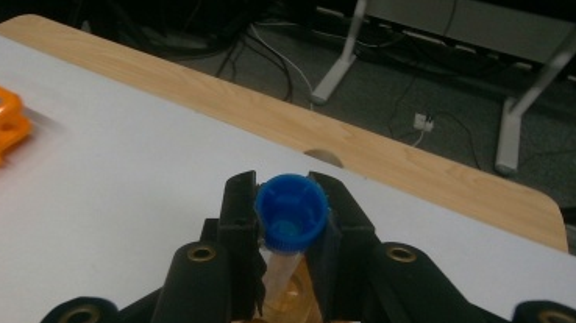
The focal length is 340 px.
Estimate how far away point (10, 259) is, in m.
0.266
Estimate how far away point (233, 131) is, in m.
0.376
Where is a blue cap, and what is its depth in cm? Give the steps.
Pixel: (291, 202)
Edges: (291, 175), (291, 252)
Apparent span = 252 - 175 = 77 px
True span ≈ 2.0 cm
Distance from the camera = focal length × true span / apparent span = 340 × 2.0 / 77 = 8.8 cm
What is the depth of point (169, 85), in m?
0.458
